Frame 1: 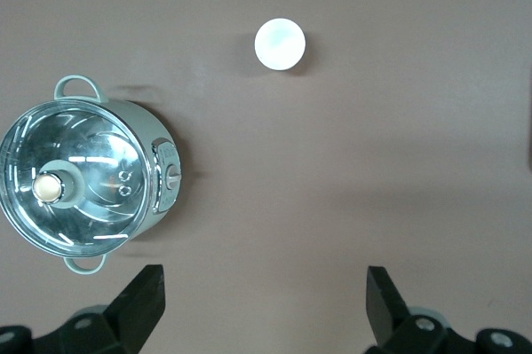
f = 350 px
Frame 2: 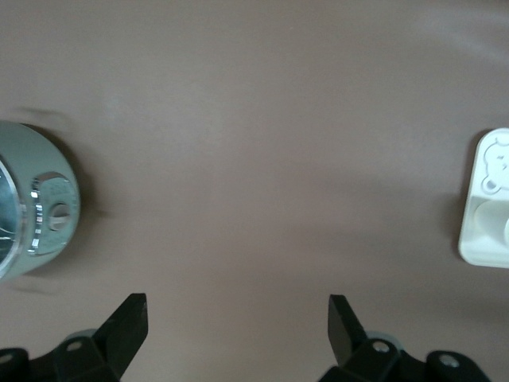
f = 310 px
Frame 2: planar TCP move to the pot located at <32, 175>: 29 cm left / 7 cm up.
